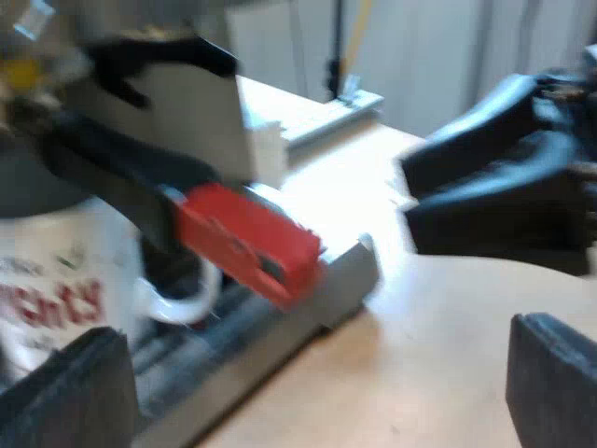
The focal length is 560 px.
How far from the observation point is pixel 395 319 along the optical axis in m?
0.432

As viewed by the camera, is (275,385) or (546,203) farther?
(275,385)

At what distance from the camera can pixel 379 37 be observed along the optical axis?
138.1 cm

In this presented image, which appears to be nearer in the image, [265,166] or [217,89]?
[217,89]

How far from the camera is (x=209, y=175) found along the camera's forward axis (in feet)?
0.631

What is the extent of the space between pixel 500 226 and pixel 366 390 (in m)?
0.183

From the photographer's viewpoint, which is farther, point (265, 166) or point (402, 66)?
point (402, 66)

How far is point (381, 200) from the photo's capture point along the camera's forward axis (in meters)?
0.583

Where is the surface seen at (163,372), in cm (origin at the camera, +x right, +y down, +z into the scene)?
(-7.7, 7.3, 30.9)

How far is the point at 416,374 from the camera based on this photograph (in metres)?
0.387

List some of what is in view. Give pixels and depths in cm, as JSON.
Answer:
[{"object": "table", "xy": [420, 373], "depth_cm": 38.8}, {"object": "holder", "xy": [159, 201], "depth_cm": 18.2}]

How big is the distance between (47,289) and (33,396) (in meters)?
0.198

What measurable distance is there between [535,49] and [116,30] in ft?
3.766

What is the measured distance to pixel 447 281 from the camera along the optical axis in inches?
18.69

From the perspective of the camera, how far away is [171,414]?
29.7cm

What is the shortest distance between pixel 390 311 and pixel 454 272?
8.2 centimetres

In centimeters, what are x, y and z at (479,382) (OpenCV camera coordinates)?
(11.7, 9.7, 38.4)

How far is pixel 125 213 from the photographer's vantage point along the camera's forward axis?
19.8 centimetres
